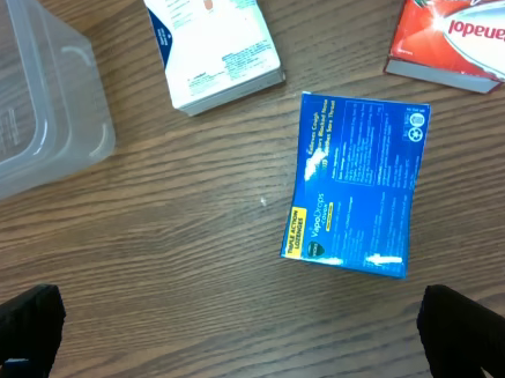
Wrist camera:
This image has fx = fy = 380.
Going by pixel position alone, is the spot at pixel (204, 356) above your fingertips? No.
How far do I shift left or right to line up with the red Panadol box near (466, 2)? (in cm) Right by 14.2 centimetres.
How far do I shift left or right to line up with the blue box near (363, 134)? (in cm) Right by 8.0 centimetres.
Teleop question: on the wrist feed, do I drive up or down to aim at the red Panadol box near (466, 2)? Up.
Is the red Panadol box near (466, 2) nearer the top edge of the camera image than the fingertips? Yes.
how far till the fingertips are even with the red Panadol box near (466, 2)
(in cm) 18.2 centimetres.
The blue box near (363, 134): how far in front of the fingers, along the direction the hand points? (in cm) 15.6 centimetres.
